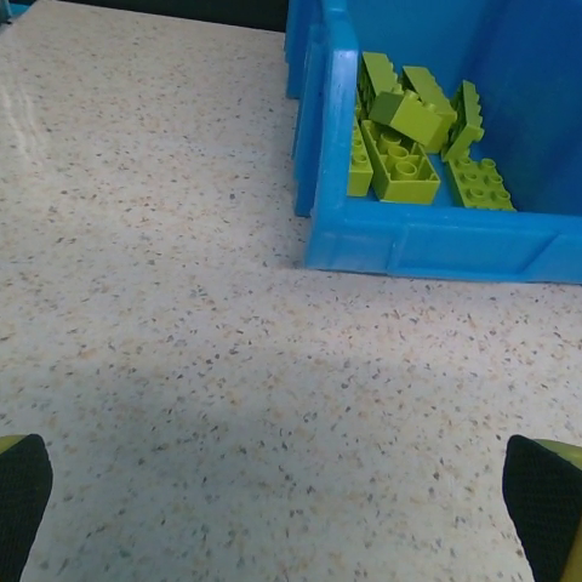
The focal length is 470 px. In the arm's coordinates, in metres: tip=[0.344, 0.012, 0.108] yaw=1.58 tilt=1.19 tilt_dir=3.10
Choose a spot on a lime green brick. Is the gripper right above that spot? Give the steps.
Lime green brick: at (467, 132)
Spot straight below the gripper: (245, 564)
Offset right in the picture ≈ 0.130 m
Offset up in the picture ≈ 0.243 m
Picture right, in the arm's axes = (cos(yaw), sin(yaw)) = (cos(1.58), sin(1.58)) = (-0.009, 1.000)
Picture up, in the arm's axes = (-sin(yaw), cos(yaw)) = (-1.000, -0.009)
Move = offset right × picture right + offset up × picture up = 0.130 × (-0.009, 1.000) + 0.243 × (-1.000, -0.009) = (-0.244, 0.128) m
New position = tip + move = (0.344, 0.012) + (-0.244, 0.128) = (0.100, 0.140) m
Length of the move = √((-0.244)² + 0.128²) = 0.276 m
Lined up (within 0.02 m)? 0.276 ≥ 0.02, so no
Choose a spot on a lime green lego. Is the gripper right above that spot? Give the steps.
Lime green lego: at (405, 175)
Spot straight below the gripper: (245, 564)
Offset right in the picture ≈ 0.084 m
Offset up in the picture ≈ 0.201 m
Picture right, in the arm's axes = (cos(yaw), sin(yaw)) = (cos(1.58), sin(1.58)) = (-0.009, 1.000)
Picture up, in the arm's axes = (-sin(yaw), cos(yaw)) = (-1.000, -0.009)
Move = offset right × picture right + offset up × picture up = 0.084 × (-0.009, 1.000) + 0.201 × (-1.000, -0.009) = (-0.202, 0.082) m
New position = tip + move = (0.344, 0.012) + (-0.202, 0.082) = (0.142, 0.094) m
Length of the move = √((-0.202)² + 0.082²) = 0.218 m
Lined up (within 0.02 m)? 0.218 ≥ 0.02, so no
